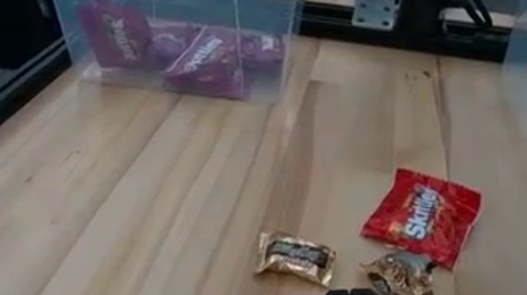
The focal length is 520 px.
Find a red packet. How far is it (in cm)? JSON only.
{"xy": [423, 220], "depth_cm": 37.4}
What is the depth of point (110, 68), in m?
0.508
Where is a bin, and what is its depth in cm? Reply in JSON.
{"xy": [175, 0], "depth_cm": 45.4}
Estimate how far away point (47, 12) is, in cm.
218.2
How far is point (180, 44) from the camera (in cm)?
48.3
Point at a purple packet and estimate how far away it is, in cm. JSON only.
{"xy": [116, 26], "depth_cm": 47.9}
